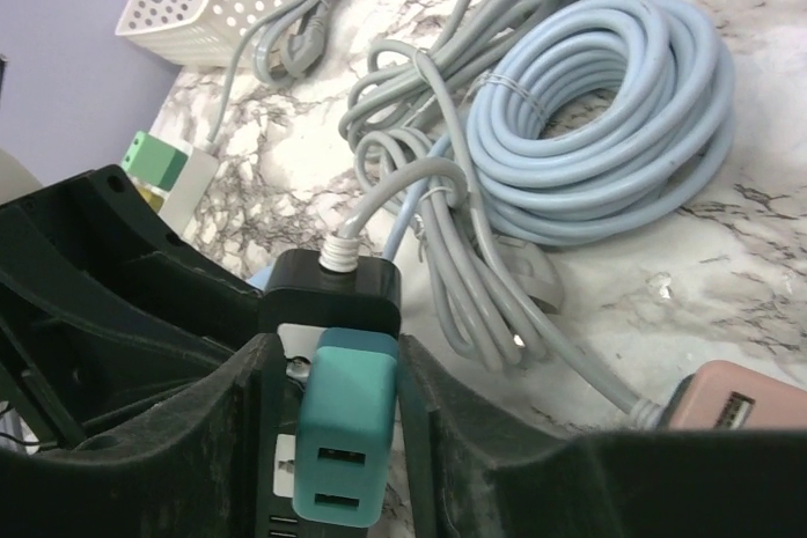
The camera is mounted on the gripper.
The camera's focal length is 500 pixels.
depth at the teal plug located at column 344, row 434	5.3 in.
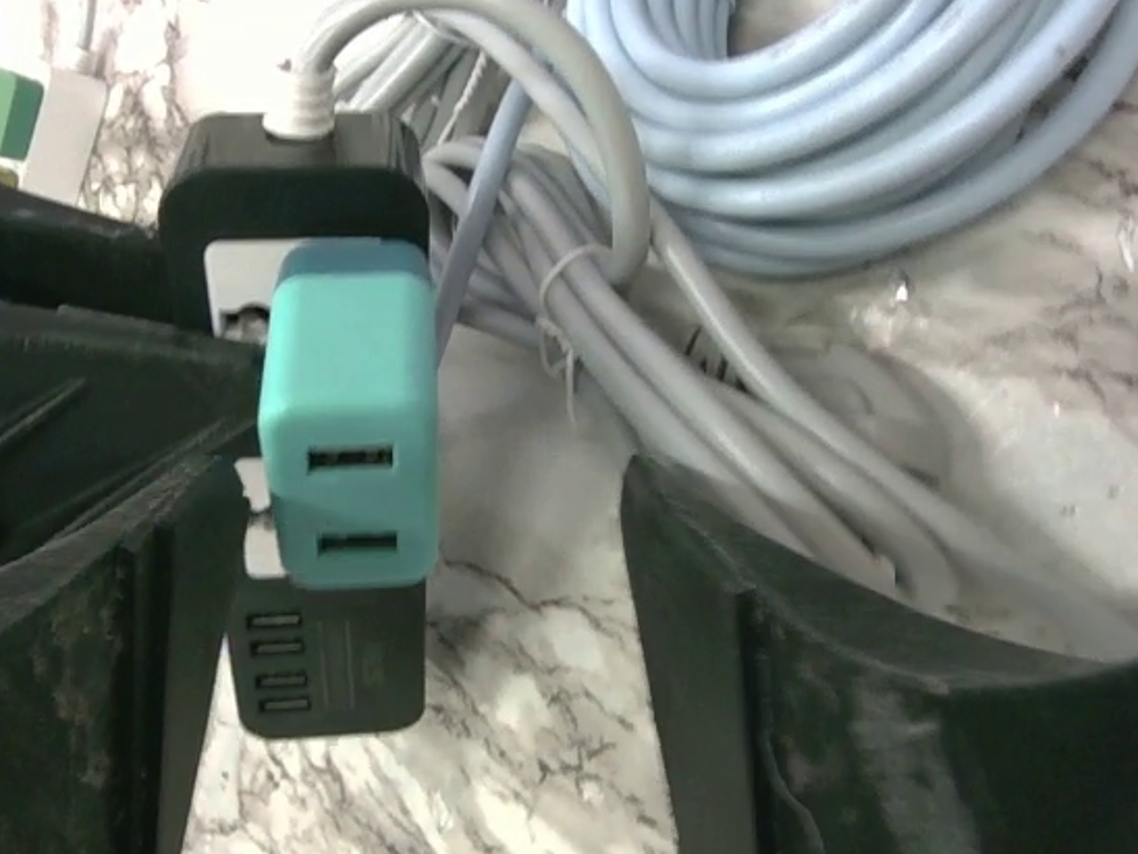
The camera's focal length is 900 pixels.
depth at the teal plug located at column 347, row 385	5.2 in.
